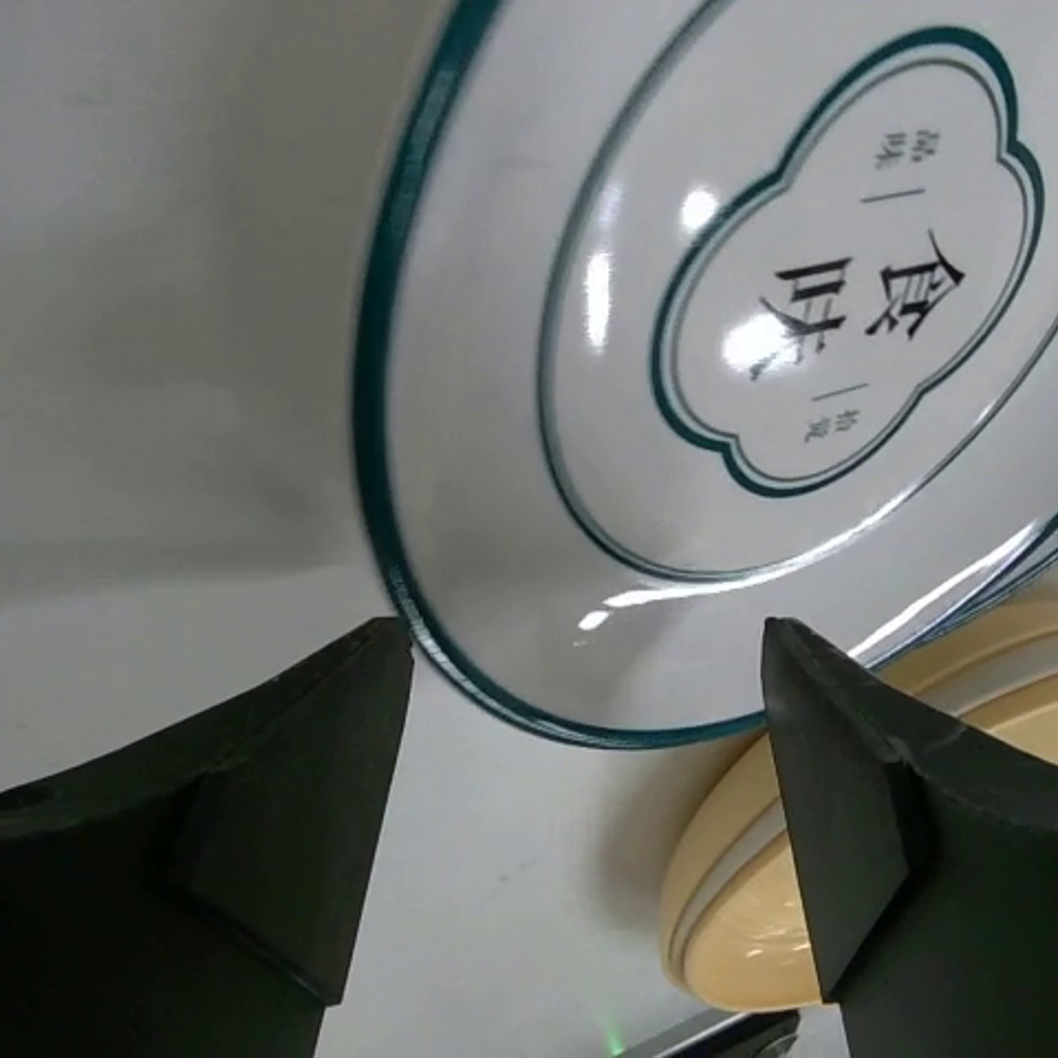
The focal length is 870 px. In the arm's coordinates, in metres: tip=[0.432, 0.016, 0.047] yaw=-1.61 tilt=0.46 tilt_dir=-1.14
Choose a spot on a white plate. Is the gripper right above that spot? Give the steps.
White plate: at (611, 474)
Going straight down, the gripper lands at: (537, 559)
Offset right in the picture ≈ 0.015 m
Offset up in the picture ≈ 0.016 m
Picture right, in the arm's axes = (cos(yaw), sin(yaw)) = (cos(-1.61), sin(-1.61)) = (-0.039, -0.999)
Picture up, in the arm's axes = (-sin(yaw), cos(yaw)) = (0.999, -0.039)
Move = offset right * picture right + offset up * picture up = 0.015 * (-0.039, -0.999) + 0.016 * (0.999, -0.039) = (0.015, -0.016) m
New position = tip + move = (0.432, 0.016) + (0.015, -0.016) = (0.447, 0.000) m
Length of the move = sqrt(0.015^2 + (-0.016)^2) = 0.022 m
Lined up (within 0.02 m)? 0.022 >= 0.02, so no
